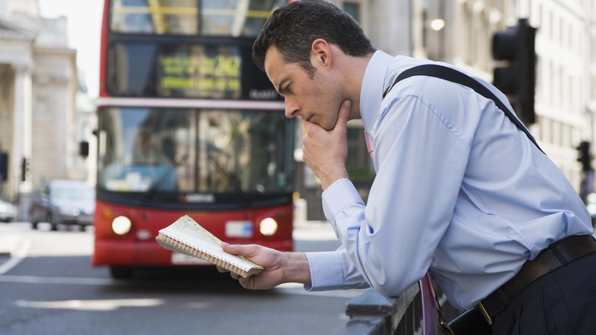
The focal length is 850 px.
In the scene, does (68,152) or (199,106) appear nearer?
(199,106)

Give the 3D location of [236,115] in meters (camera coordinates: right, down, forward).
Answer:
(-0.72, -0.61, 9.98)

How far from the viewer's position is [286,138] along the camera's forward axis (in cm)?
1011

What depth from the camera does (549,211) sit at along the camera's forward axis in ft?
5.78

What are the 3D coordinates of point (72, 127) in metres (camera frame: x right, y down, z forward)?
(-20.35, -3.58, 76.69)

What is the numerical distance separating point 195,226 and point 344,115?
47 cm

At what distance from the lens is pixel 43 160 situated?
219 feet

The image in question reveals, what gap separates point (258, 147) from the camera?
1010 cm

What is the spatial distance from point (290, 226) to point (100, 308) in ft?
8.18

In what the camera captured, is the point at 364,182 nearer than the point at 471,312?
No

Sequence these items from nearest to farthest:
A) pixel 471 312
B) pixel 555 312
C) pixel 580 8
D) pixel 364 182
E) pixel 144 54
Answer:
1. pixel 555 312
2. pixel 471 312
3. pixel 144 54
4. pixel 364 182
5. pixel 580 8

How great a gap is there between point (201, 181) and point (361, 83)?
8173mm

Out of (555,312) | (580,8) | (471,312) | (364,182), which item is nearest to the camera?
(555,312)

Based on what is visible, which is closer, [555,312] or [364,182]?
[555,312]

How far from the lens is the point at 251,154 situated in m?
10.1

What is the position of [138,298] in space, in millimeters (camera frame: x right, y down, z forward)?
(-1860, 1522, 9883)

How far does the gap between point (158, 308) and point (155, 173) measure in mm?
1728

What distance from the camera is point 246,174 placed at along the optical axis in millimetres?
10125

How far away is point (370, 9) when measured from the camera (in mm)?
36656

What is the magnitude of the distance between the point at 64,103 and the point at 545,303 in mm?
68758

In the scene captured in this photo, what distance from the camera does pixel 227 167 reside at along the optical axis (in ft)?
33.2

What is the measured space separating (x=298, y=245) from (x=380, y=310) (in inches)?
638

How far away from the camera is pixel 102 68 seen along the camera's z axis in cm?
982
